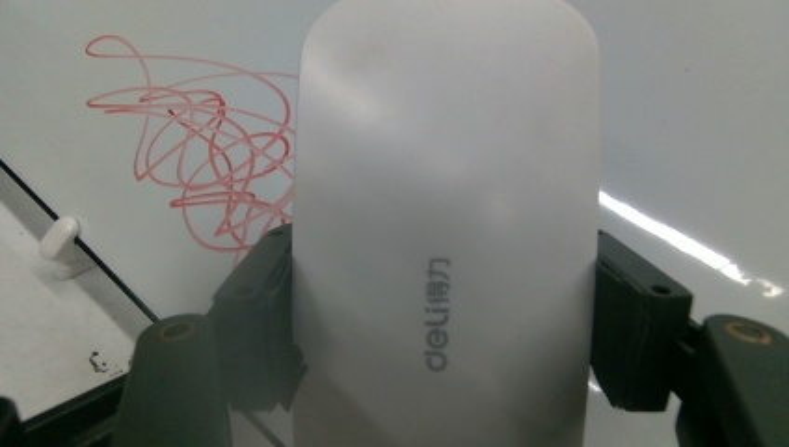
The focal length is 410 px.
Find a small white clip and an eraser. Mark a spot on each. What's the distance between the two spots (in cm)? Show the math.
Small white clip: pixel (56, 237), depth ≈ 19.3 cm
Eraser: pixel (443, 233), depth ≈ 7.6 cm
Offset across the image ≈ 17.1 cm
Depth offset = 19.3 - 7.6 = 11.7 cm
Straight-line distance = √(offset across the image² + depth offset²) = √(17.1² + 11.7²) = 20.7 cm
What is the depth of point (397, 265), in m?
0.077
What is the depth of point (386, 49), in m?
0.078
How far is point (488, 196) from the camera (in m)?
0.075
